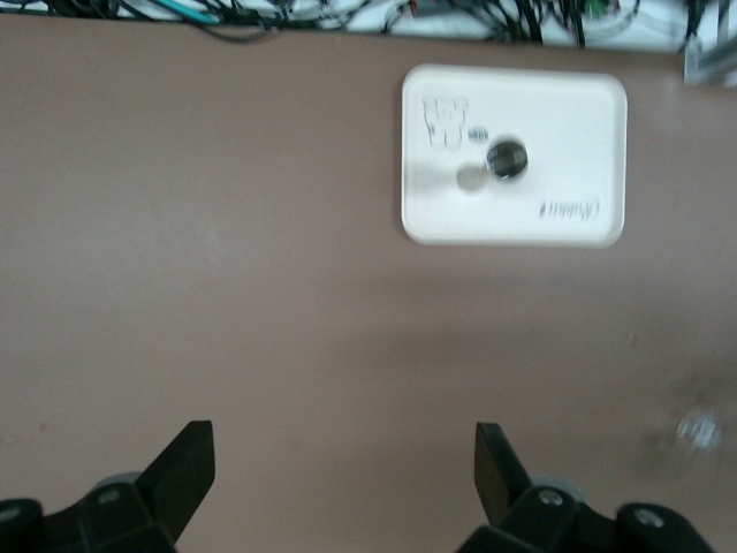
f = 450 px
- How far does point (251, 187) lie from the point of view of this shot? Give it in centimeters. A rough figure will do. Number only.
= 56
- Checking: how far is the table at (347, 455) from point (280, 413)? Give it in centimeters. A rough figure will do. Number only.
= 10
- Estimate the camera's range to the table at (347, 455). Give it in centimeters. A rough figure will do. Number only.
= 58
- From where this photo was taken, how far away is point (280, 413)? Give it in centimeters. A rough figure will do. Number only.
= 57
- From the camera, how far is point (585, 454)? Give it in centimeters. A rough figure will do. Number only.
= 62
